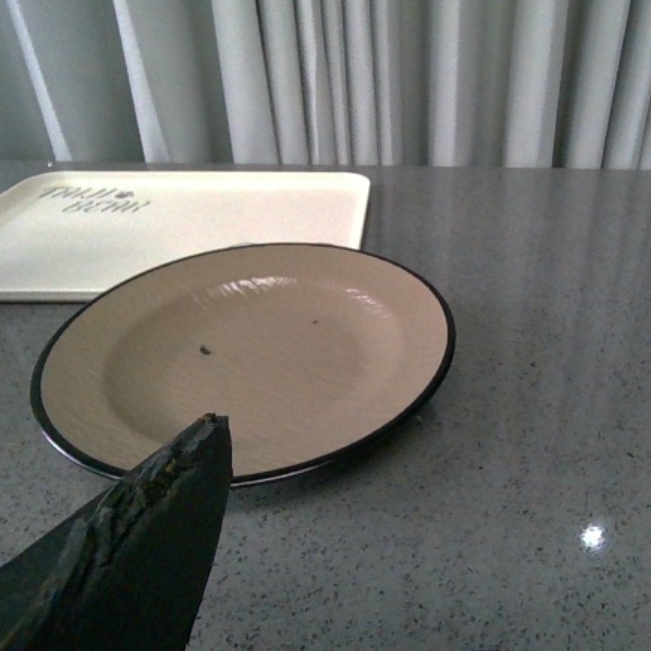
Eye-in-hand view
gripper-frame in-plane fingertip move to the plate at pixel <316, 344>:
7 centimeters left; 14 centimeters down
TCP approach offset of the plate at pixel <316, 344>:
23 centimeters
